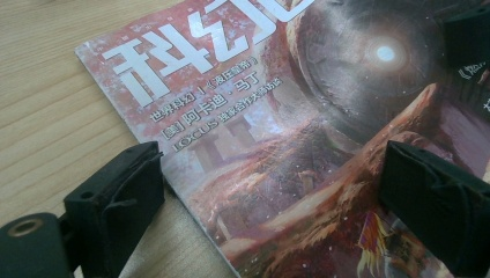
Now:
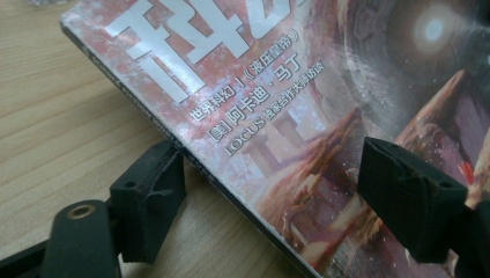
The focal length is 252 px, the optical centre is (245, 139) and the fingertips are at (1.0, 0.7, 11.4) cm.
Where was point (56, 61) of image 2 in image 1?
[63, 48]
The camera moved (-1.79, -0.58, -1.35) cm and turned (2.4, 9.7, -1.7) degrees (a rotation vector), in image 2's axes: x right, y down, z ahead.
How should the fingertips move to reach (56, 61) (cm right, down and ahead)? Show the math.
Same point in image 1: (63, 48)
Lens distortion: small
Corrected for the turn = (63, 48) rotated by (-2.4, -9.7, 1.7) degrees = (-5, 40)
Parallax in x = -5 - 56 = -61 px
Pixels from centre = -5 - 245 = -250 px
Depth = (focal length · move right - pixels from centre · move ahead) / parallax = (252 · (-1.79) - (-250) · (-1.35)) / (-61) = (-451.08 - 337.5) / (-61) = -788.58 / (-61) = 12.9 cm
Right of the camera = (x - centre x) · depth / focal length = (56 - 245) · 12.9 / 252 = -9.7 cm
Down from the camera = (y - centre y) · depth / focal length = (61 - 139) · 12.9 / 252 = -4.0 cm
From the fingertips = (right, down, depth) - fingertips = (-9.7, -4.0, 12.9) - (1.0, 0.7, 11.4) = (-10.7, -4.7, 1.5) cm
Would closing now pinch that exact spot? no
